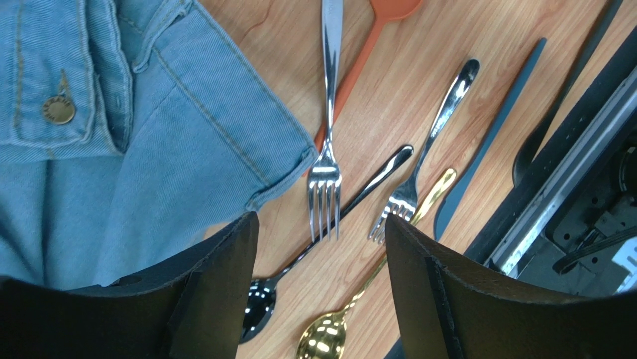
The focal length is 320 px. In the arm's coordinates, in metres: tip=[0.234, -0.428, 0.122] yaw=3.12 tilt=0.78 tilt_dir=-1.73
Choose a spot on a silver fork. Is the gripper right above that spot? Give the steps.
Silver fork: at (327, 172)
Spot straight below the gripper: (304, 192)
Offset right in the image ~ 0.018 m
Offset up in the image ~ 0.015 m
Image right, in the arm's axes = (cos(yaw), sin(yaw)) = (cos(3.12), sin(3.12)) = (-1.000, 0.022)
Image up, in the arm's axes = (-sin(yaw), cos(yaw)) = (-0.022, -1.000)
Move = offset right * image right + offset up * image up = 0.018 * (-1.000, 0.022) + 0.015 * (-0.022, -1.000) = (-0.018, -0.015) m
Goal = tip + move = (0.234, -0.428) + (-0.018, -0.015) = (0.216, -0.443) m
Distance to move = sqrt((-0.018)**2 + (-0.015)**2) = 0.023 m
Lined up (within 0.02 m)? 0.023 >= 0.02, so no
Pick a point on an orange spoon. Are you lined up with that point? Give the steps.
Orange spoon: at (370, 44)
Spot straight below the gripper: (304, 192)
Offset right in the image ~ 0.049 m
Offset up in the image ~ 0.113 m
Image right, in the arm's axes = (cos(yaw), sin(yaw)) = (cos(3.12), sin(3.12)) = (-1.000, 0.022)
Image up, in the arm's axes = (-sin(yaw), cos(yaw)) = (-0.022, -1.000)
Move = offset right * image right + offset up * image up = 0.049 * (-1.000, 0.022) + 0.113 * (-0.022, -1.000) = (-0.051, -0.112) m
Goal = tip + move = (0.234, -0.428) + (-0.051, -0.112) = (0.183, -0.540) m
Distance to move = sqrt((-0.051)**2 + (-0.112)**2) = 0.123 m
Lined up (within 0.02 m)? 0.123 >= 0.02, so no
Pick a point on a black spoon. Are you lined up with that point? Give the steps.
Black spoon: at (258, 302)
Spot straight below the gripper: (304, 192)
Offset right in the image ~ -0.035 m
Offset up in the image ~ -0.084 m
Image right, in the arm's axes = (cos(yaw), sin(yaw)) = (cos(3.12), sin(3.12)) = (-1.000, 0.022)
Image up, in the arm's axes = (-sin(yaw), cos(yaw)) = (-0.022, -1.000)
Move = offset right * image right + offset up * image up = -0.035 * (-1.000, 0.022) + (-0.084) * (-0.022, -1.000) = (0.037, 0.083) m
Goal = tip + move = (0.234, -0.428) + (0.037, 0.083) = (0.271, -0.345) m
Distance to move = sqrt(0.037**2 + 0.083**2) = 0.091 m
Lined up (within 0.02 m)? 0.091 >= 0.02, so no
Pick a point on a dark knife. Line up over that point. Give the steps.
Dark knife: at (485, 142)
Spot straight below the gripper: (304, 192)
Offset right in the image ~ 0.151 m
Offset up in the image ~ 0.041 m
Image right, in the arm's axes = (cos(yaw), sin(yaw)) = (cos(3.12), sin(3.12)) = (-1.000, 0.022)
Image up, in the arm's axes = (-sin(yaw), cos(yaw)) = (-0.022, -1.000)
Move = offset right * image right + offset up * image up = 0.151 * (-1.000, 0.022) + 0.041 * (-0.022, -1.000) = (-0.152, -0.038) m
Goal = tip + move = (0.234, -0.428) + (-0.152, -0.038) = (0.082, -0.466) m
Distance to move = sqrt((-0.152)**2 + (-0.038)**2) = 0.157 m
Lined up to begin with (within 0.02 m)? 0.157 >= 0.02, so no
